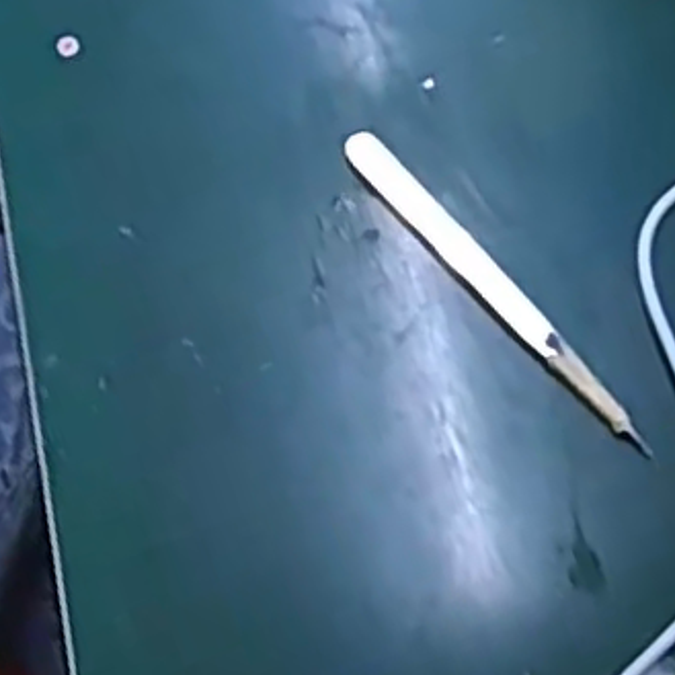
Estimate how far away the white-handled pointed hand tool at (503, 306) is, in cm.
34.3
